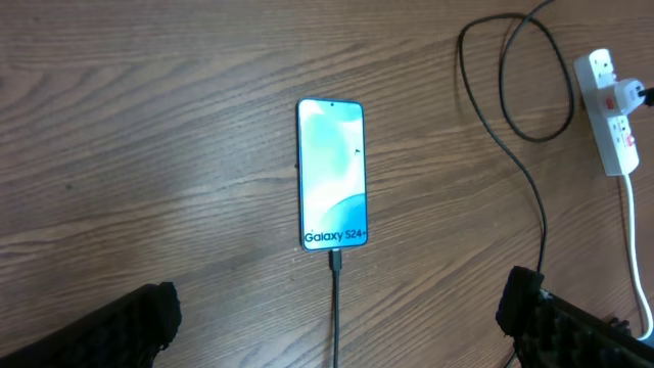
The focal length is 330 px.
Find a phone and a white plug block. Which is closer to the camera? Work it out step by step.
Phone: pixel (330, 118), depth ≈ 35.1 cm
White plug block: pixel (594, 65), depth ≈ 51.8 cm
Depths: 35.1 < 51.8
Closer to the camera: phone
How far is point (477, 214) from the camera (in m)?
0.441
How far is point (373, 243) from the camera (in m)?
0.377
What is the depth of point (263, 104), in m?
0.332
